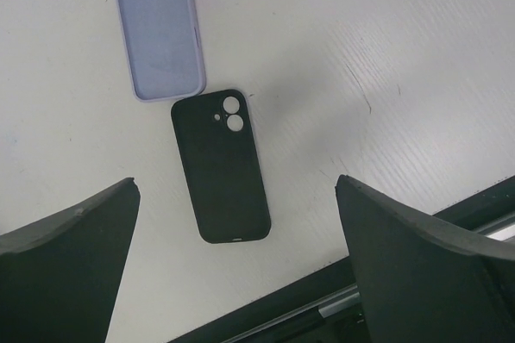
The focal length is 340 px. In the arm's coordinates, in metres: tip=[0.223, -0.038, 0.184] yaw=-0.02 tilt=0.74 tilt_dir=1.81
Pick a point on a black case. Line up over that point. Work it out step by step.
Black case: at (220, 165)
Where the gripper would land: (283, 131)
Error right in the picture ≈ -0.060 m
Error up in the picture ≈ -0.034 m
Picture right, in the arm's axes = (cos(yaw), sin(yaw)) = (cos(-0.02), sin(-0.02)) = (1.000, -0.020)
Picture up, in the arm's axes = (-sin(yaw), cos(yaw)) = (0.020, 1.000)
Move = error right * picture right + error up * picture up = -0.060 * (1.000, -0.020) + (-0.034) * (0.020, 1.000) = (-0.061, -0.033) m
Goal = tip + move = (0.223, -0.038) + (-0.061, -0.033) = (0.162, -0.071) m
Distance to move = sqrt((-0.061)^2 + (-0.033)^2) = 0.069 m
Lined up before the move (within 0.02 m)? 0.069 >= 0.02, so no
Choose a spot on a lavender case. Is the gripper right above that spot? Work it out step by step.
Lavender case: at (154, 14)
Where the gripper would land: (283, 131)
Error right in the picture ≈ -0.124 m
Error up in the picture ≈ 0.112 m
Picture right, in the arm's axes = (cos(yaw), sin(yaw)) = (cos(-0.02), sin(-0.02)) = (1.000, -0.020)
Picture up, in the arm's axes = (-sin(yaw), cos(yaw)) = (0.020, 1.000)
Move = error right * picture right + error up * picture up = -0.124 * (1.000, -0.020) + 0.112 * (0.020, 1.000) = (-0.122, 0.114) m
Goal = tip + move = (0.223, -0.038) + (-0.122, 0.114) = (0.101, 0.076) m
Distance to move = sqrt((-0.122)^2 + 0.114^2) = 0.167 m
Lined up (within 0.02 m)? 0.167 >= 0.02, so no
